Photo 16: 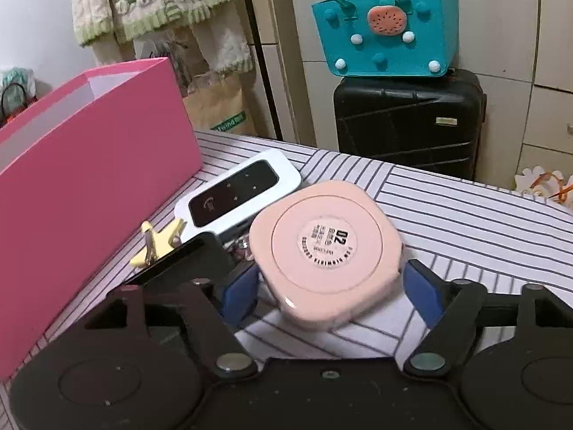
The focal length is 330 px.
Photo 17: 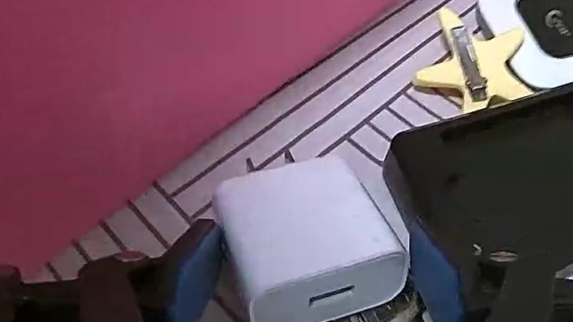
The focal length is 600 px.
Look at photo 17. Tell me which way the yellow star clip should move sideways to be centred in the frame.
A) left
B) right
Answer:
A) left
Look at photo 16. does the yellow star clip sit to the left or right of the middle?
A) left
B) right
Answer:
A) left
